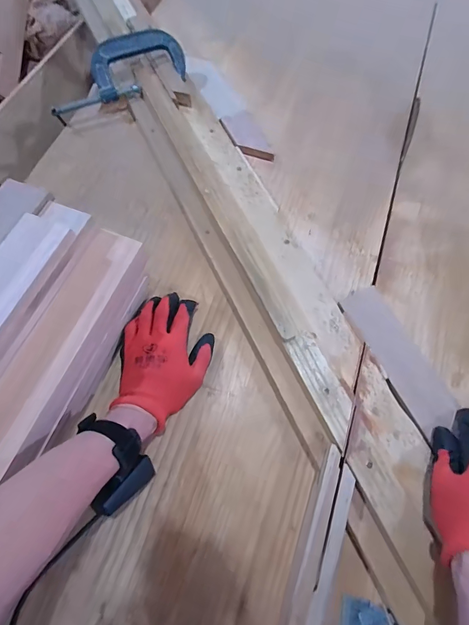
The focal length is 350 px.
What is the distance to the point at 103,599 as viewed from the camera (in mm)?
375

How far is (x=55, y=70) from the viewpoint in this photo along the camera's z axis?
3.100 ft

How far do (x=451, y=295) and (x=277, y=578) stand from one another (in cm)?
44.0

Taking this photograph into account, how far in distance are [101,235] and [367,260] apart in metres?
0.39

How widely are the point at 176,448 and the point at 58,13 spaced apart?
143.5cm

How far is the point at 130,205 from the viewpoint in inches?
22.97

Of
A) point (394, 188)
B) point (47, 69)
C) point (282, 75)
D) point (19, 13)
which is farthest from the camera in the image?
point (19, 13)

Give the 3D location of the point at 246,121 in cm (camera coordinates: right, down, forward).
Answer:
(2.3, -36.2, 65.2)

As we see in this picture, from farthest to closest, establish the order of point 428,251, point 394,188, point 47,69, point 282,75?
point 47,69 > point 282,75 > point 394,188 > point 428,251

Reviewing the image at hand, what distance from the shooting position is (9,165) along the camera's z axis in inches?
36.55

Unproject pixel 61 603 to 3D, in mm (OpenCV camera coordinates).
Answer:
(-188, 316, 374)

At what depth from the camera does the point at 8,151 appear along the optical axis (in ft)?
3.00

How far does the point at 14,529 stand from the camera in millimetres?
251

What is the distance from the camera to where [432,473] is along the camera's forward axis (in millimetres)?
390

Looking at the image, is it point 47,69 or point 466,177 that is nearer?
point 466,177

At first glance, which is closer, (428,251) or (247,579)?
(247,579)

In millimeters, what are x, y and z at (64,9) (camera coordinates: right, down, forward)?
(-566, -1011, 1152)

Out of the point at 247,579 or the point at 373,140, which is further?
the point at 373,140

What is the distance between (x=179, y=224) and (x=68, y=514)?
42.5 centimetres

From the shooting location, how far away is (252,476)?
0.42 meters

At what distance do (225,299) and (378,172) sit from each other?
0.36 m

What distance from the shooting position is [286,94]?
2.250 feet

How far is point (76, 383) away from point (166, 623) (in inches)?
10.86
